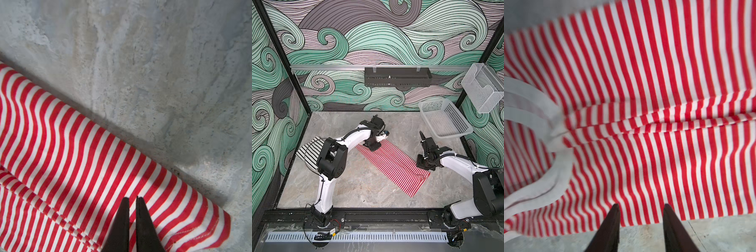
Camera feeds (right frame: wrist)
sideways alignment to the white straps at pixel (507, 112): left 14.4 centimeters
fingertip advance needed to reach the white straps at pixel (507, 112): 8.0 centimeters
